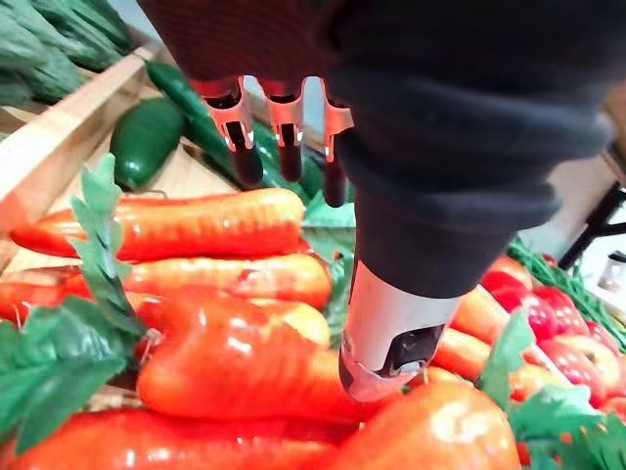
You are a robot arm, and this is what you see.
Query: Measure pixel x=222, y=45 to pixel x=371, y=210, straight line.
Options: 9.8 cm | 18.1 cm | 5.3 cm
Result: 5.3 cm
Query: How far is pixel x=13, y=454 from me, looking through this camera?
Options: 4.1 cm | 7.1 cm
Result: 7.1 cm
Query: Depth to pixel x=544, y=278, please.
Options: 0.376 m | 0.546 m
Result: 0.546 m
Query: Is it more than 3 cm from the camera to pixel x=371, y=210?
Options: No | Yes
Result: Yes
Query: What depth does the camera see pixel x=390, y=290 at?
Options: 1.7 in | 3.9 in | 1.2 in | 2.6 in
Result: 2.6 in
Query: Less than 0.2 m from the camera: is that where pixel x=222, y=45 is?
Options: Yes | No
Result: Yes
